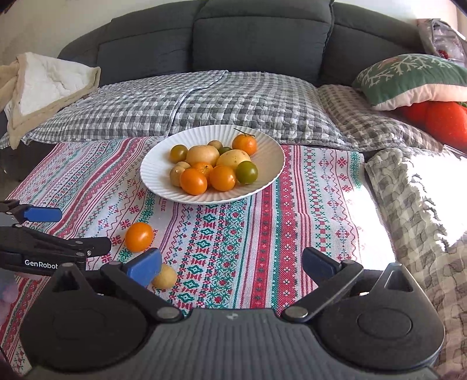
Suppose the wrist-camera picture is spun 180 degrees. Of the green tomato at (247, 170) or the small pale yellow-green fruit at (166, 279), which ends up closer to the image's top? the small pale yellow-green fruit
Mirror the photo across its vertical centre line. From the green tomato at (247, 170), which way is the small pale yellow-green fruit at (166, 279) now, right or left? right
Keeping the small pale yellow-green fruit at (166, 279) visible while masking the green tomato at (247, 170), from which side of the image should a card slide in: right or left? right
